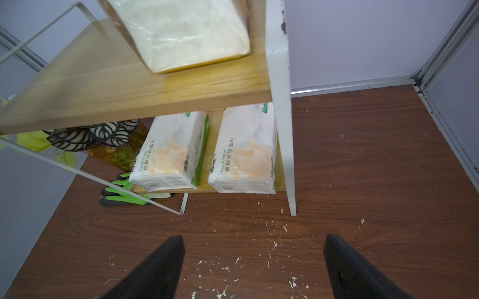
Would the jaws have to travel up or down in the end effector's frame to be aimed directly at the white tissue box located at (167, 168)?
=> down
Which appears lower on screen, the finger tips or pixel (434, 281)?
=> Pixel (434, 281)
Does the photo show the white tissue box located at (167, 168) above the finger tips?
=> Yep
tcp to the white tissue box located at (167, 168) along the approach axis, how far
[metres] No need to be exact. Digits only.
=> 0.15
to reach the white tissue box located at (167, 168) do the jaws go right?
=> Nope
